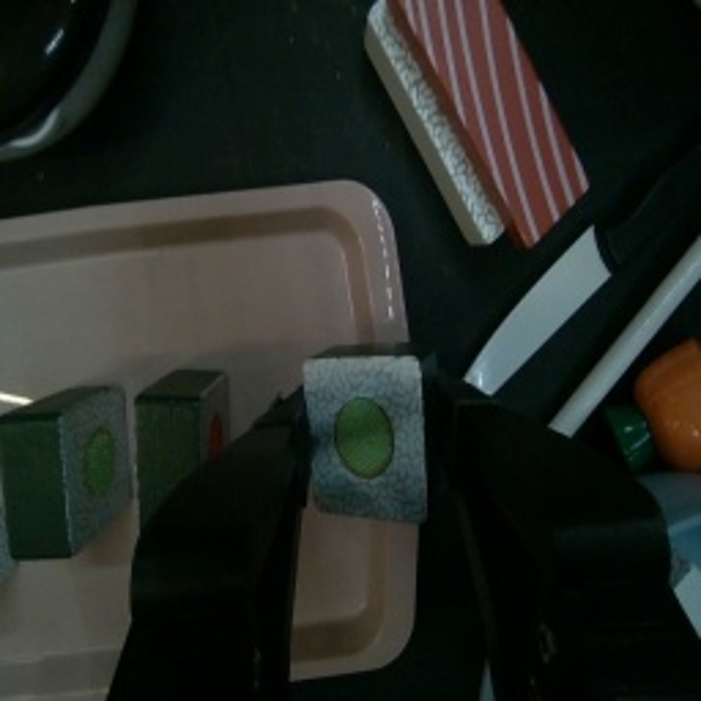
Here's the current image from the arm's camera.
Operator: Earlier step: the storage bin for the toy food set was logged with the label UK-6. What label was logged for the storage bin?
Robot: UK-6
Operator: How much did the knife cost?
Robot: The photo can't tell you what the knife cost.
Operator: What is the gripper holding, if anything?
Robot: It is holding a small block with a pale crackle-patterned face and a green oval in the middle.
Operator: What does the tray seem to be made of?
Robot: Smooth, hard plastic
Operator: What is the true 3D distance from the pink plate at pixel (165, 247) to point (34, 168)? Report lengths in centimeters. Number only.
Robot: 5.9
